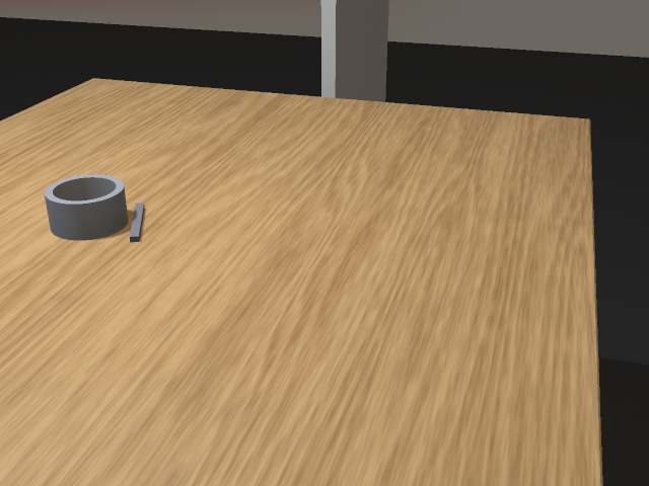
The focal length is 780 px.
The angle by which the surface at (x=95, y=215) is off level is 90°.
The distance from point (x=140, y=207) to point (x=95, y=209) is 9.0 centimetres.
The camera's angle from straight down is 64°.
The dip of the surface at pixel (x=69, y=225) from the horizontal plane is 90°.
